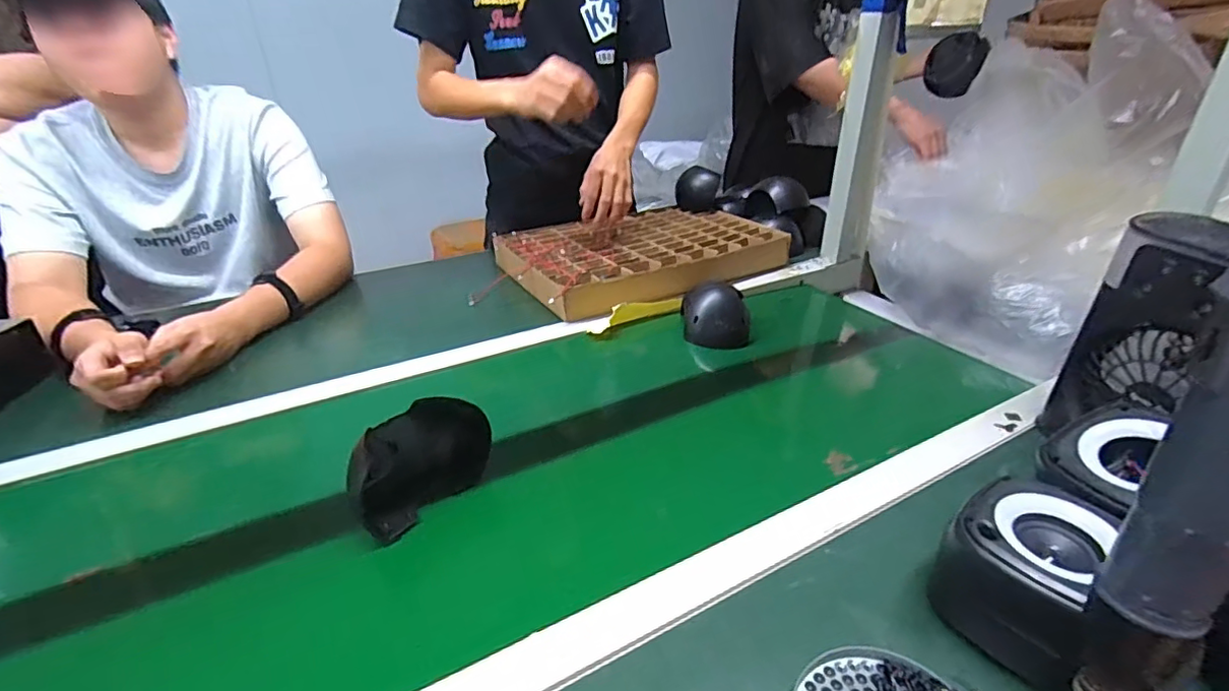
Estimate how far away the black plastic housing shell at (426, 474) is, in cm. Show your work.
Endpoints: (353, 504), (484, 412)
Physical size: about 14.6 cm
Size in the image = sqrt((484 - 353)^2 + (504 - 412)^2) = 160 px
Focal length: about 560 px
Depth = focal length * physical size / size in the image = 560 * 14.6 / 160 = 51.1 cm
